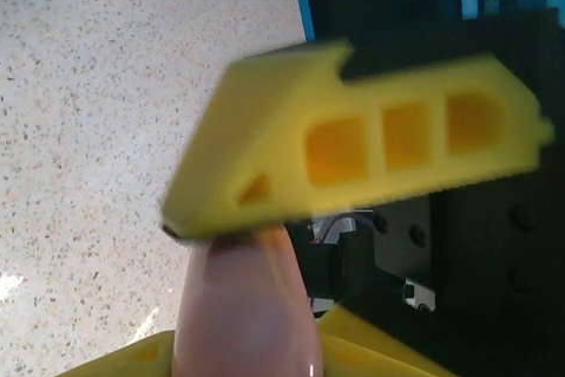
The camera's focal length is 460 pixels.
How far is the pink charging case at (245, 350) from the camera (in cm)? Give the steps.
Real span ≈ 2.0 cm
Edge pixels: (173, 350), (320, 350)
Apparent span = 320 - 173 = 147 px
Distance = focal length × real span / apparent span = 460 × 2.0 / 147 = 6.3 cm
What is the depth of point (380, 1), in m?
0.644
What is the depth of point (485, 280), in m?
0.121
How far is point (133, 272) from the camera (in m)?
0.320
